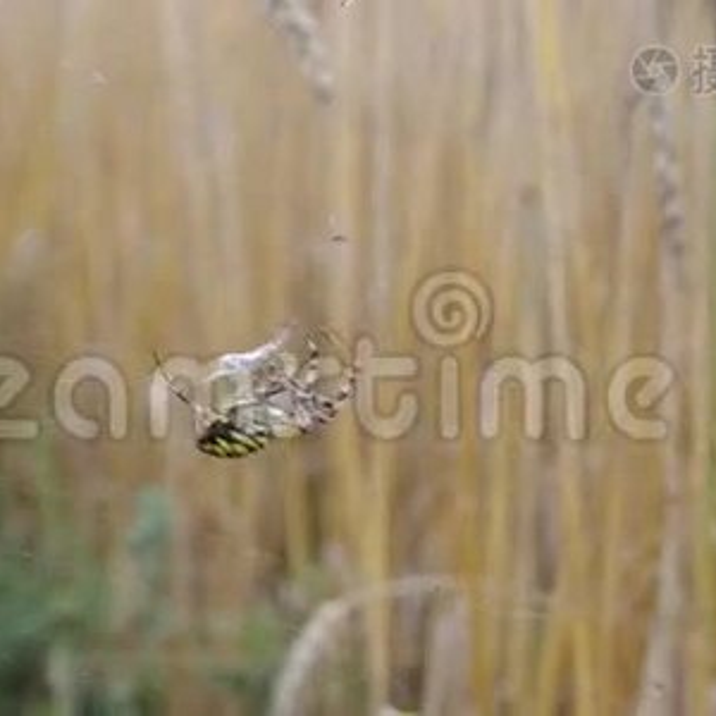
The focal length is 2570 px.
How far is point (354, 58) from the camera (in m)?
0.454
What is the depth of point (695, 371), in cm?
46.1
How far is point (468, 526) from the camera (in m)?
0.465
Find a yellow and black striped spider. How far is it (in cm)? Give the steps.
Location: (266, 399)
Edge pixels: (196, 421), (356, 371)
Span in pixels = √((356 - 196)² + (421 - 371)²) = 168 px
Real span ≈ 3.0 cm
Depth = focal length × real span / span in pixels = 2570 × 3.0 / 168 = 45.9 cm
